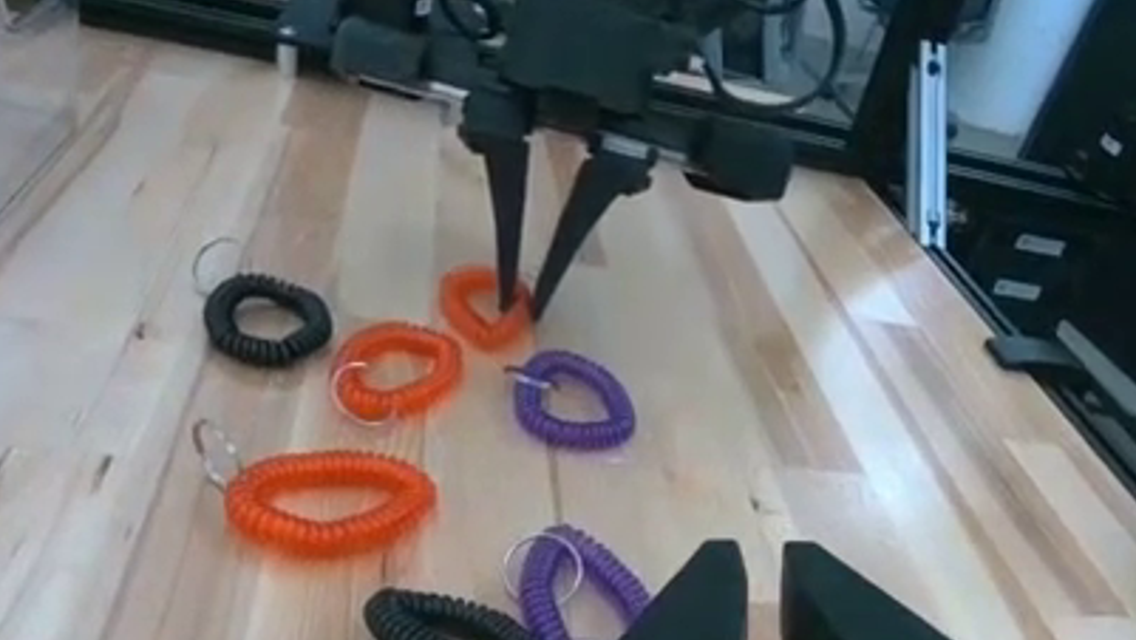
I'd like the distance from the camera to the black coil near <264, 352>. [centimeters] 33.0 centimeters
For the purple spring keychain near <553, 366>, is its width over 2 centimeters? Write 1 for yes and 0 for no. 1
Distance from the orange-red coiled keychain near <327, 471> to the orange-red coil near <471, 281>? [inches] 5.9 inches
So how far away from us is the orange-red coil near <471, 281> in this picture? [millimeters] 417 millimeters
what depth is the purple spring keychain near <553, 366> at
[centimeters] 36.9 centimeters
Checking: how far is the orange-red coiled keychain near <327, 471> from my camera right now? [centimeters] 29.1 centimeters
